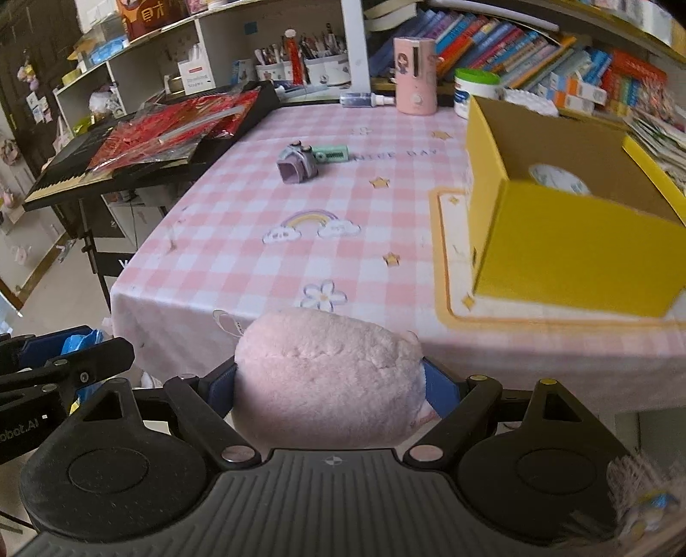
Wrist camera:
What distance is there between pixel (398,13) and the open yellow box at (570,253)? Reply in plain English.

The estimated distance from the open yellow box at (570,253) to pixel (398,13) is 25.2 in.

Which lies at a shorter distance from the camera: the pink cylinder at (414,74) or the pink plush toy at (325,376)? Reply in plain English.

Between the pink plush toy at (325,376) and the pink cylinder at (414,74), the nearer to the camera turns out to be the pink plush toy.

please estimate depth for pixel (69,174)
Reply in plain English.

The camera sees pixel (69,174) at a depth of 27.0 in.

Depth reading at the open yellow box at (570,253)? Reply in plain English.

The camera's distance to the open yellow box at (570,253) comes out to 7.7 in.

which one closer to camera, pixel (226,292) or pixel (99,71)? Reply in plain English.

Between pixel (99,71) and pixel (226,292), the nearer to the camera turns out to be pixel (226,292).

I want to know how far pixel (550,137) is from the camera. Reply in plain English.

The distance from the camera to pixel (550,137) is 11.8 in.

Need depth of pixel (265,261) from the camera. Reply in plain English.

In camera coordinates, pixel (265,261) has a depth of 12.7 in.

